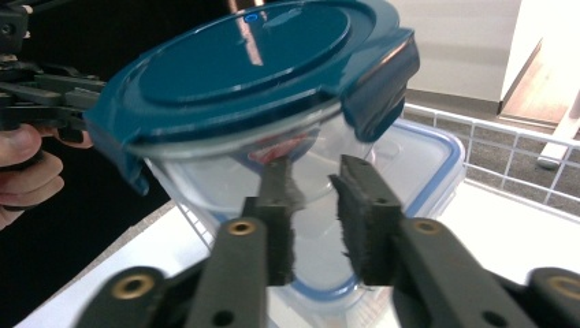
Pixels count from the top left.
Subtracting the depth of the spot at pixel (412, 265) from that of the spot at pixel (549, 45) gives 1787 millimetres.
From the viewpoint of this photo, the spot at pixel (41, 104) is 177 millimetres away.
The Euclidean distance from the spot at pixel (549, 45) to the spot at pixel (564, 301) measures 2509 millimetres.
